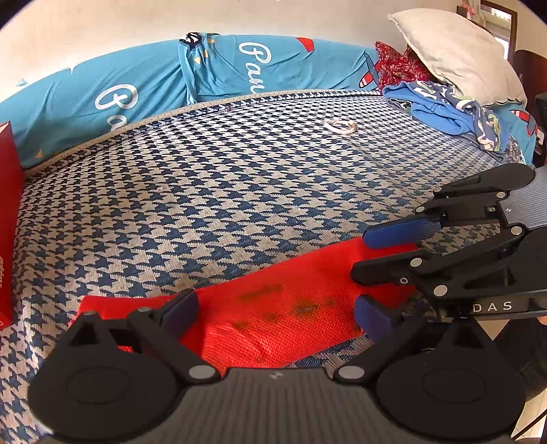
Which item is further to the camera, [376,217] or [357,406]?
[376,217]

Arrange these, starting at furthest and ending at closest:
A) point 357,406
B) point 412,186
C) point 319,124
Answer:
point 319,124, point 412,186, point 357,406

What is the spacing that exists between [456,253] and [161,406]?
13.6 centimetres

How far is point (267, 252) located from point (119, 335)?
5.46 inches

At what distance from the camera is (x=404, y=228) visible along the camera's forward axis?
16.3 centimetres

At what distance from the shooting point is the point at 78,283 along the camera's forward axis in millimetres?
169

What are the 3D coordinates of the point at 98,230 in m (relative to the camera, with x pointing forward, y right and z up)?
(0.215, -0.181, 0.008)

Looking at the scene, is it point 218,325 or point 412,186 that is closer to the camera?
point 218,325

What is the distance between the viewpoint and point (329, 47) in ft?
1.862

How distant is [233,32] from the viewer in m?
0.459

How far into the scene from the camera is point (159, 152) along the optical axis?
0.321 metres

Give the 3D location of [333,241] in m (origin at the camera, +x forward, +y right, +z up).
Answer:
(0.216, 0.050, -0.003)

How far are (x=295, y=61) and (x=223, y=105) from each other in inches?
9.71

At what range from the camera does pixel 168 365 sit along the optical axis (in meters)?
0.062

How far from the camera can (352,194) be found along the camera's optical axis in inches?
10.42

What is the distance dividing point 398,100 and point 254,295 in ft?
2.248

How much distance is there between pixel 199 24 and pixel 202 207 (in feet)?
1.631

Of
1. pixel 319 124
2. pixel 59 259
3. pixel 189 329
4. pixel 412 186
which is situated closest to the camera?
pixel 189 329

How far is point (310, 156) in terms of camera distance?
1.092ft

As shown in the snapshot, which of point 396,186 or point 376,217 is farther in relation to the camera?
point 396,186

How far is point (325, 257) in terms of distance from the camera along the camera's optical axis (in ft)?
0.561

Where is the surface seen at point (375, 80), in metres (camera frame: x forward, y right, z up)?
(0.709, 0.346, 0.545)

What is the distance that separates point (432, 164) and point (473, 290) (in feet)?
1.161
